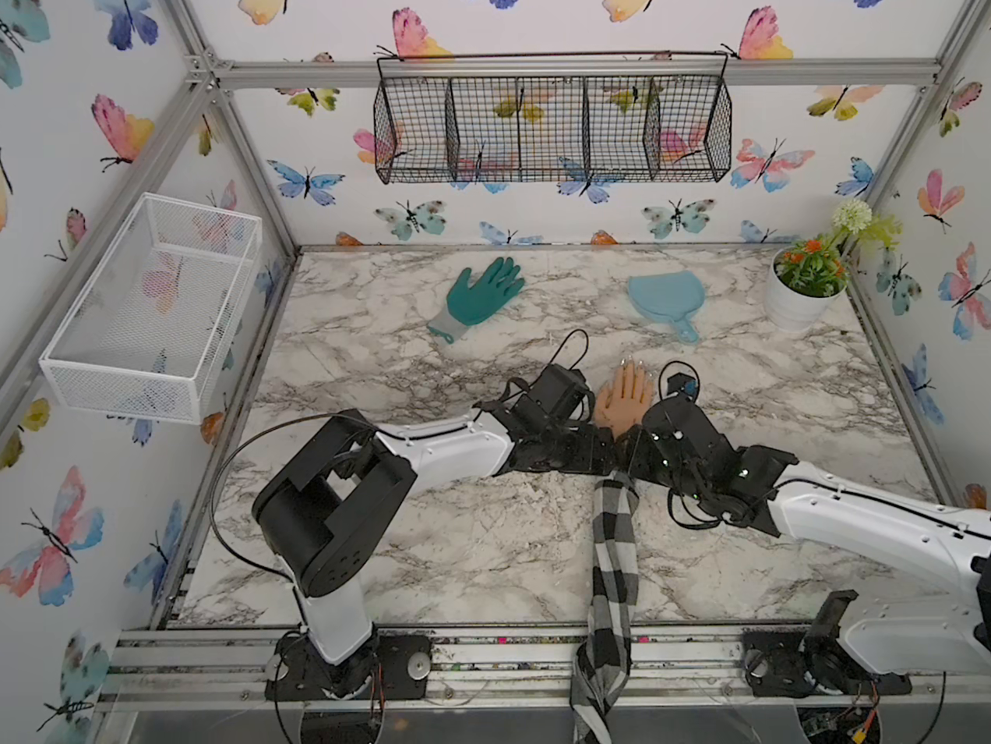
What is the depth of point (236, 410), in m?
1.053
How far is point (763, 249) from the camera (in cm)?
123.6
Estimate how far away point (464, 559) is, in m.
0.844
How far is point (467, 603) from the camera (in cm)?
80.9
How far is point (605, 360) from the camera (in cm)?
106.0
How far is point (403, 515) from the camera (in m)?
0.885
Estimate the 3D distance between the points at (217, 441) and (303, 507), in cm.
63.7
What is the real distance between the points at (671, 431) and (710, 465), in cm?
5.8
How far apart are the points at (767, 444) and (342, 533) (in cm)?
72.3
